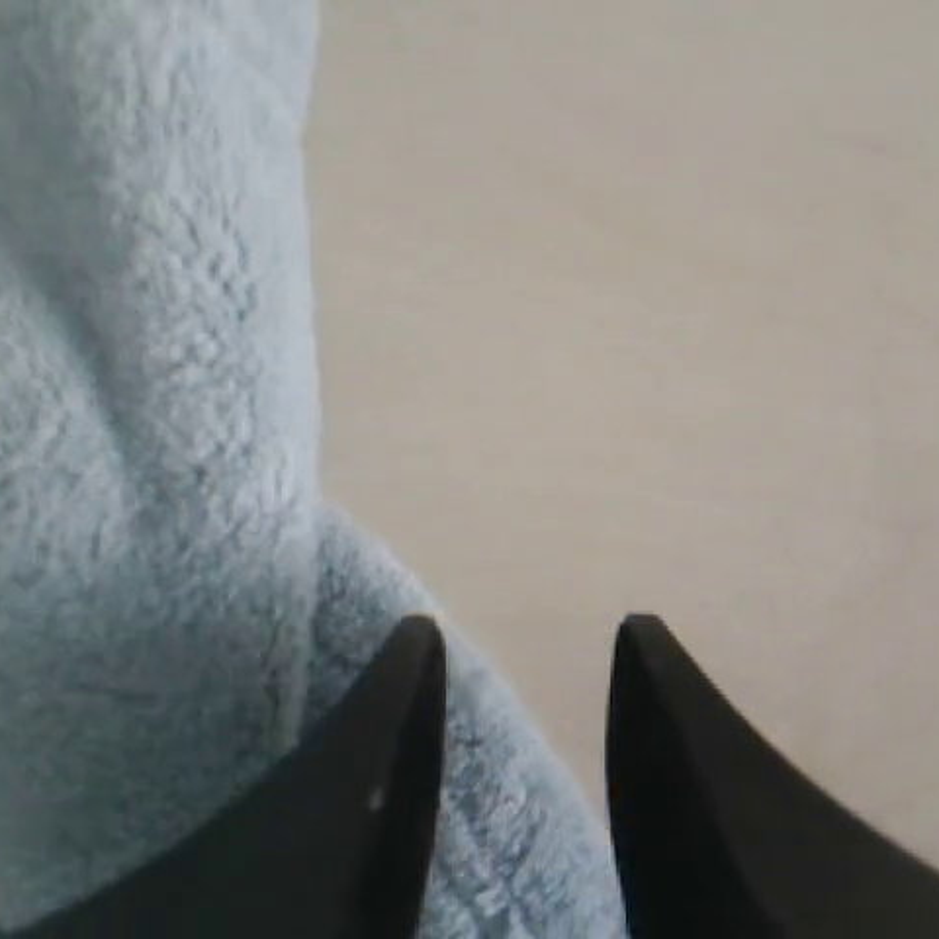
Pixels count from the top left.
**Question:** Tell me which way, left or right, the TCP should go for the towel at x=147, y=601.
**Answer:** left

